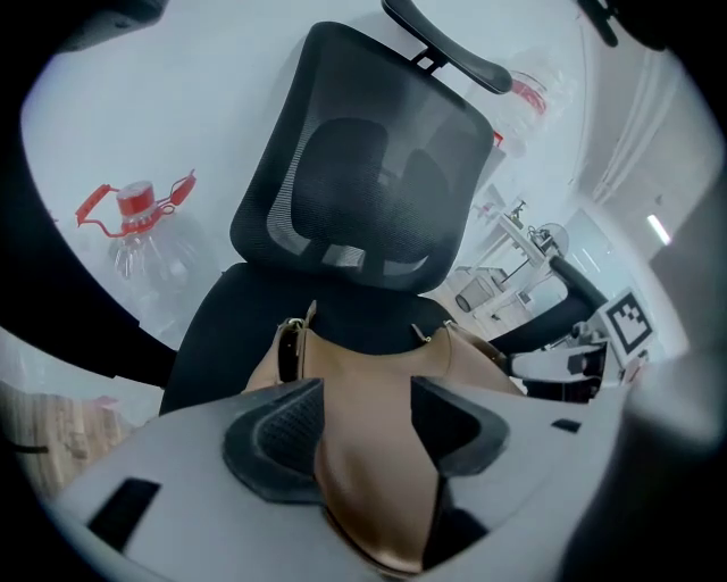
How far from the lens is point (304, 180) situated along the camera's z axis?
9.43 inches

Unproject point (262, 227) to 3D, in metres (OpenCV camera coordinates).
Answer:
(-0.173, -0.109, 0.255)

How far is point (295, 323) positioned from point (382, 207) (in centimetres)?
26.0

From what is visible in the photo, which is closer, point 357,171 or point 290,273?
point 357,171

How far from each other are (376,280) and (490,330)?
1.621 metres

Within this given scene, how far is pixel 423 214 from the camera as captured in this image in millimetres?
335

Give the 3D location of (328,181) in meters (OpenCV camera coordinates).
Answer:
(-0.061, -0.186, 0.255)

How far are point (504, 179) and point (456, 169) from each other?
24.6cm

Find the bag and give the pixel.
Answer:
(374, 462)

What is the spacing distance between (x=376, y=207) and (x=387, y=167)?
79 millimetres

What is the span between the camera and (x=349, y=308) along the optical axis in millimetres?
296

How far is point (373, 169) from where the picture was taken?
0.270 m

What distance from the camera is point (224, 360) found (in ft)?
0.451

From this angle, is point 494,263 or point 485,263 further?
point 494,263

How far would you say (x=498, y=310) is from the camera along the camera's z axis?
6.047 ft

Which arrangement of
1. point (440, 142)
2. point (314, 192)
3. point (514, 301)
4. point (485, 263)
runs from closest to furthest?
1. point (314, 192)
2. point (440, 142)
3. point (485, 263)
4. point (514, 301)

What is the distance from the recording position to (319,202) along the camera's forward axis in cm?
26.8

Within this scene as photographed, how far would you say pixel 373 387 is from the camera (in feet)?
0.523
